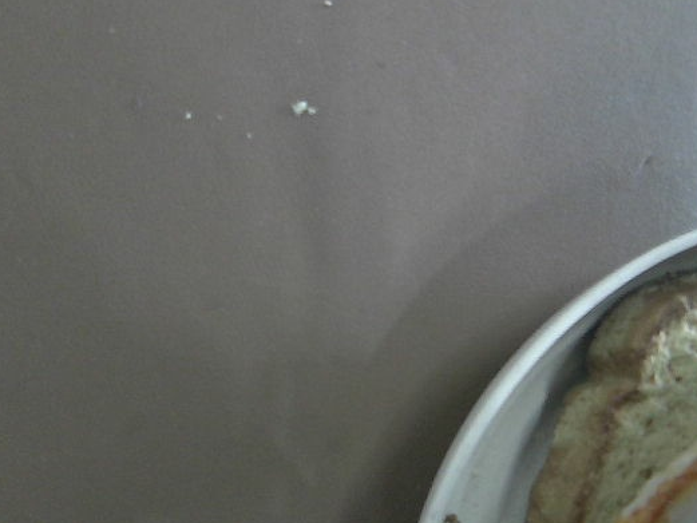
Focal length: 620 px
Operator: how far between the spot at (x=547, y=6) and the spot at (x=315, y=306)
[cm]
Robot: 9.6 centimetres
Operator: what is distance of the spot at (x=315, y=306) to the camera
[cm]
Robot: 15.0 centimetres
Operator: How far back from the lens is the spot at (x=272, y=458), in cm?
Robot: 15.1 centimetres
